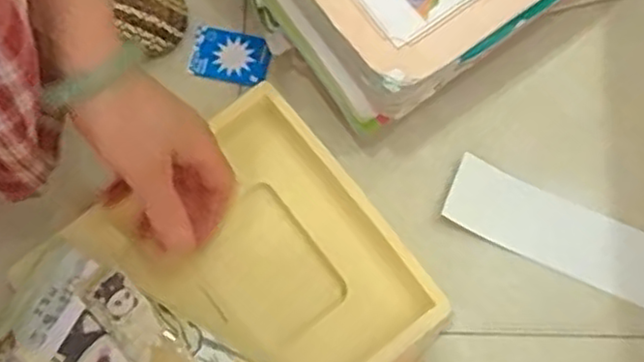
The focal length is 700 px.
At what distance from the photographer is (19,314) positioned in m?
0.448

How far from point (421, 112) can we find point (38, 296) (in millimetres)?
282

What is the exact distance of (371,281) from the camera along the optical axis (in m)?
0.462

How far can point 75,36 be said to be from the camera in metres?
0.357

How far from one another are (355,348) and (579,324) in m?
0.154

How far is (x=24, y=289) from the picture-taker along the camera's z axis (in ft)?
1.474

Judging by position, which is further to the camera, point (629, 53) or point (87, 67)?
point (629, 53)

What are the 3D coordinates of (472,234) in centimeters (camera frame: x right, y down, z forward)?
(10.4, 3.7, 47.8)

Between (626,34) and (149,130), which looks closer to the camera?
(149,130)

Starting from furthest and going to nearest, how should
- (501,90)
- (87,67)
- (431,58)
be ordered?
(501,90) → (431,58) → (87,67)

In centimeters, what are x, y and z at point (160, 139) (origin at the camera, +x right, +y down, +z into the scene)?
(-8.9, -2.3, 38.9)

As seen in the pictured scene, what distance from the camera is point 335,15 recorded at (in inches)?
16.27

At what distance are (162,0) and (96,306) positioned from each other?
0.219 m

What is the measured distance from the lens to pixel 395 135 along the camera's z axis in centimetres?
49.9

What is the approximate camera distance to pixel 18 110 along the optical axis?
0.310 metres

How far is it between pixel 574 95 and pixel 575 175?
0.199 ft

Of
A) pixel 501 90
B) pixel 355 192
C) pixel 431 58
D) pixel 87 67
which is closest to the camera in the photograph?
pixel 87 67

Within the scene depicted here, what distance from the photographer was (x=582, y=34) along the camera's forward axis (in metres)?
0.509

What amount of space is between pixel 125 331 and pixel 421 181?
0.216 metres

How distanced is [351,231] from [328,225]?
17 millimetres

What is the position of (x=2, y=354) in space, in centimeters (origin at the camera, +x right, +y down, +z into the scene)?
(-19.3, 10.5, 43.7)

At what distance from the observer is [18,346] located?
1.434ft
